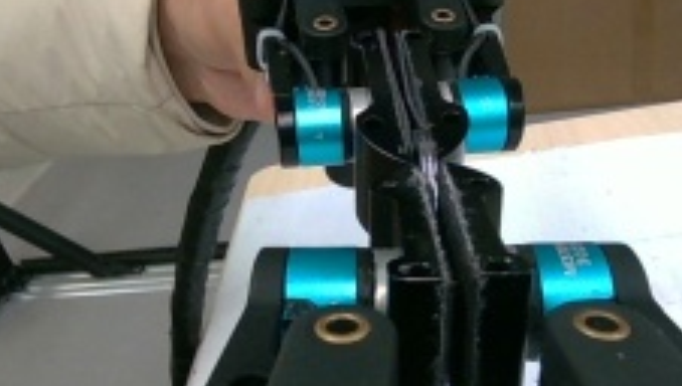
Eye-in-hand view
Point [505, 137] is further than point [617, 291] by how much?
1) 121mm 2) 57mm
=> 2) 57mm
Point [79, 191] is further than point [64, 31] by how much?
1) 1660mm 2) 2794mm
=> 1) 1660mm
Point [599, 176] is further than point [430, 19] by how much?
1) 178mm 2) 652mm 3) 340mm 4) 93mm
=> 3) 340mm
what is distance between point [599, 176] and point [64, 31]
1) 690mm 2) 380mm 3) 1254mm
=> 2) 380mm
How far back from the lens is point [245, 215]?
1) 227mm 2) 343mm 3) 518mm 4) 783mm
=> 3) 518mm
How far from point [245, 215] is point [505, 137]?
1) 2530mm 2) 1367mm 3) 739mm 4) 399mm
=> 4) 399mm
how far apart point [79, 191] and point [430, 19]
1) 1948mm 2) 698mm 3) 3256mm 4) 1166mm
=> 1) 1948mm
